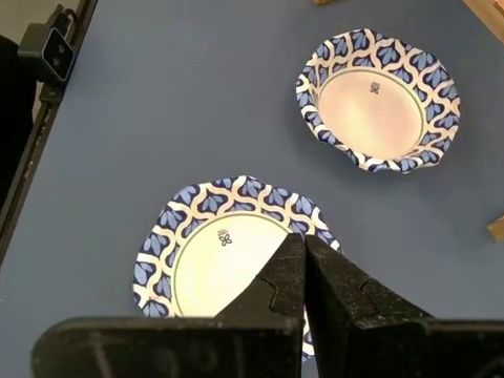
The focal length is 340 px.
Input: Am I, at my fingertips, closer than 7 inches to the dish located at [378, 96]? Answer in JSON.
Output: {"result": false}
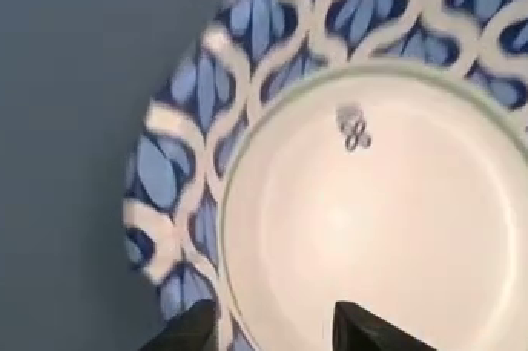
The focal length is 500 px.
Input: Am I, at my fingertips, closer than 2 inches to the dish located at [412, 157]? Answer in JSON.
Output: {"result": false}
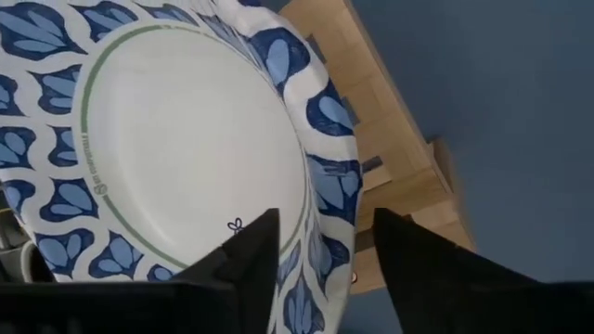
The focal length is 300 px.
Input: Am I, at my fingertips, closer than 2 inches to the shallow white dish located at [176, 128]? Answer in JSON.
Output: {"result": false}
